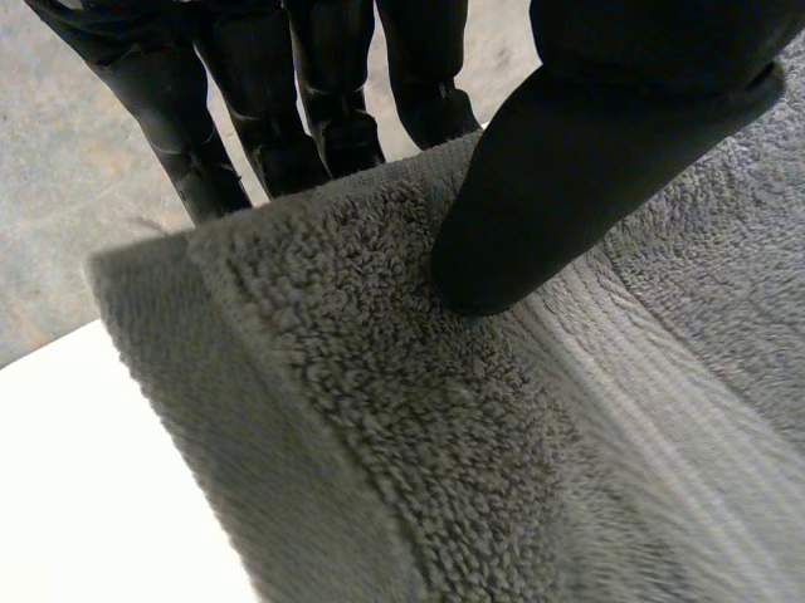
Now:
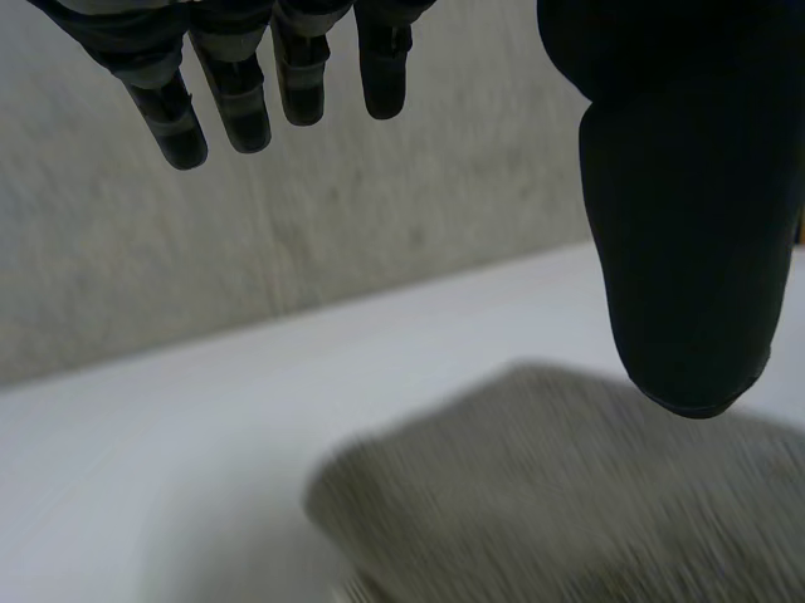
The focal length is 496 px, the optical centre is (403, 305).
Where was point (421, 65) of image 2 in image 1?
out of view
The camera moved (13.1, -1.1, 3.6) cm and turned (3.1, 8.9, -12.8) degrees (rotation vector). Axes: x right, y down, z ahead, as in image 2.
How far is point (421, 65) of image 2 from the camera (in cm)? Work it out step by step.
In image 1: out of view, so can't triangulate
Depth ≈ 66.7 cm
